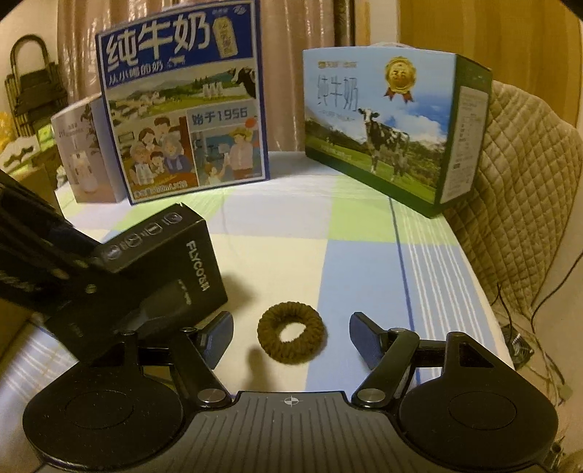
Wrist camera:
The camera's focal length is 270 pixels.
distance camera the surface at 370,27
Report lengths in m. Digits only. 0.566
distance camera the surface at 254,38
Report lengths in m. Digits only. 0.269
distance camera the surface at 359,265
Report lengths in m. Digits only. 0.249
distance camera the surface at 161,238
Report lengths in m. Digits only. 0.154
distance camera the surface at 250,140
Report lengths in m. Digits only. 0.360
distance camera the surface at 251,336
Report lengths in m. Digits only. 0.192
